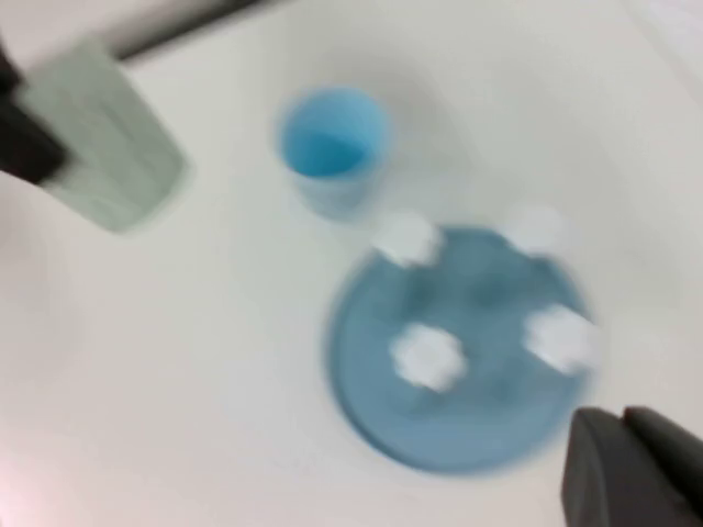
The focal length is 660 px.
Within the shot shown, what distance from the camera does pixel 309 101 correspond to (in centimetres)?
46.3

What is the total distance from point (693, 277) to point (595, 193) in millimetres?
95

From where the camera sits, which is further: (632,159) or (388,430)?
(632,159)

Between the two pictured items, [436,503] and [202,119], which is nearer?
[436,503]

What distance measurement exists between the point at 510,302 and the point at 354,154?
0.535 feet

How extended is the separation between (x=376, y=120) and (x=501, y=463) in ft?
0.82

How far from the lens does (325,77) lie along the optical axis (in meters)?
0.58

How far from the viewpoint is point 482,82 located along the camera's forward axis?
1.857 feet

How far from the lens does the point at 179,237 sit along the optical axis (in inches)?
20.69

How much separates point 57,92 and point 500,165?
352 millimetres

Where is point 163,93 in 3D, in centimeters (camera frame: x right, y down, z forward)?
(-16.0, -15.8, 57.7)

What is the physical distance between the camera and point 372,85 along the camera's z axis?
57.1cm

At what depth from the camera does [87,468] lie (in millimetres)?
465

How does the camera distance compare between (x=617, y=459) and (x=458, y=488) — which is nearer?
(x=617, y=459)

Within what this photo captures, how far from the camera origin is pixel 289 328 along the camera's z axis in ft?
1.63

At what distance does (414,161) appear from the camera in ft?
1.78

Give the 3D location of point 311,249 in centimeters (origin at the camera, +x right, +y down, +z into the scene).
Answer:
(-3.0, -2.2, 51.8)
